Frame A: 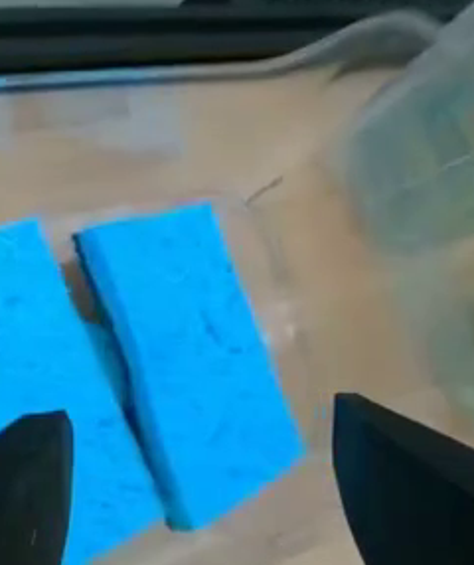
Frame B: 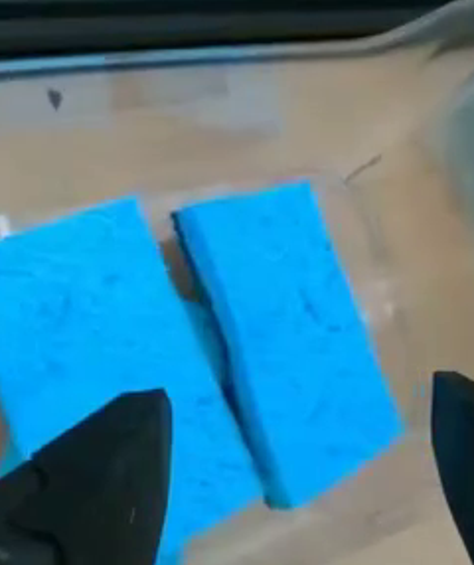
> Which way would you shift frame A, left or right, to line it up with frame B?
Right
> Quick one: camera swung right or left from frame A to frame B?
Left
